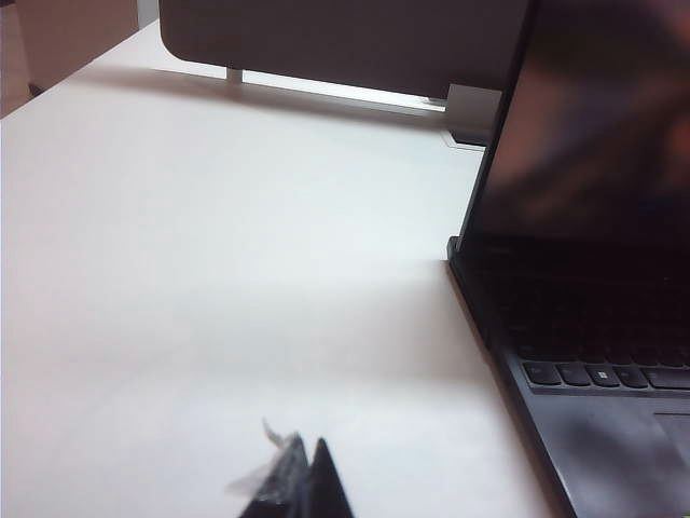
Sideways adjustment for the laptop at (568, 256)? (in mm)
right 181
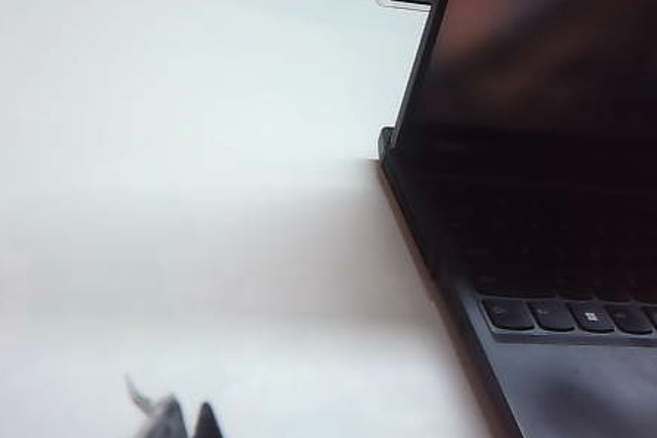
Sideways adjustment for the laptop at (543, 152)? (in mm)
right 181
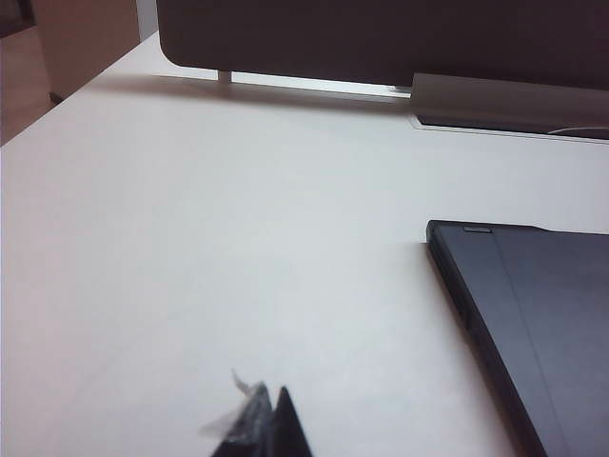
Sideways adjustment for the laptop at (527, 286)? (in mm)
right 168
